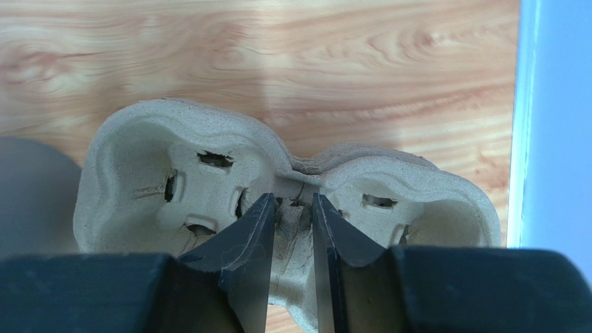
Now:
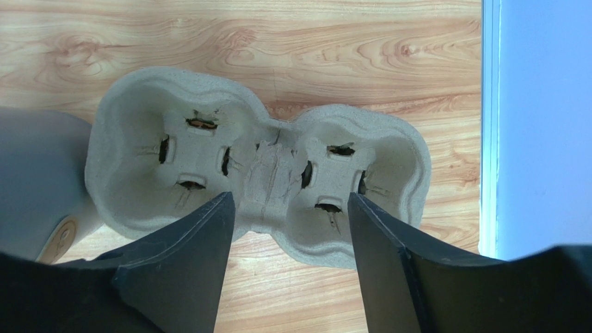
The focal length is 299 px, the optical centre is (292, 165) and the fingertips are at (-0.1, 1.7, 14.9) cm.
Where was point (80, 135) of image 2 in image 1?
[53, 171]
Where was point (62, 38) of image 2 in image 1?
[9, 48]
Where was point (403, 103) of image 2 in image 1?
[423, 103]
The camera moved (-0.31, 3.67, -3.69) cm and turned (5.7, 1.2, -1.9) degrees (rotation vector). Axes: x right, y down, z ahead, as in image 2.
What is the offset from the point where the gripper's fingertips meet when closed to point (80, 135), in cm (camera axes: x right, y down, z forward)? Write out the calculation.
Same point in image 1: (53, 171)
Lens distortion: small
With the camera's turn undone = (53, 171) rotated by (-5.7, -1.2, 1.9) degrees = (41, 193)
Parallax in y = 193 - 135 = 58 px
Pixels from centre = 193 - 165 = 28 px
Depth = (focal length * move down - pixels from centre * move ahead) / parallax = (299 * 3.67 - 28 * (-3.69)) / 58 = (1097.33 - (-103.32)) / 58 = 1200.65 / 58 = 20.7 cm
Right of the camera ≈ -14.9 cm
Down from the camera ≈ -2.1 cm
From the fingertips = (right, down, depth) - fingertips = (-14.9, -2.1, 20.7) - (-0.1, 1.7, 14.9) = (-14.8, -3.8, 5.8) cm
Is that point where the fingertips would close? no
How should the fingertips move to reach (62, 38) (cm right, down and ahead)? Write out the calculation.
Same point in image 1: (9, 48)
Lens distortion: small
With the camera's turn undone = (9, 48) rotated by (-5.7, -1.2, 1.9) degrees = (11, 70)
Parallax in x = 11 - 62 = -51 px
Pixels from centre = 11 - 292 = -281 px
Depth = (focal length * move right - pixels from centre * move ahead) / parallax = (299 * (-0.31) - (-281) * (-3.69)) / (-51) = (-92.69 - 1036.89) / (-51) = -1129.58 / (-51) = 22.1 cm
Right of the camera ≈ -17.2 cm
Down from the camera ≈ -9.6 cm
From the fingertips = (right, down, depth) - fingertips = (-17.2, -9.6, 22.1) - (-0.1, 1.7, 14.9) = (-17.1, -11.3, 7.2) cm
Is that point where the fingertips would close? no
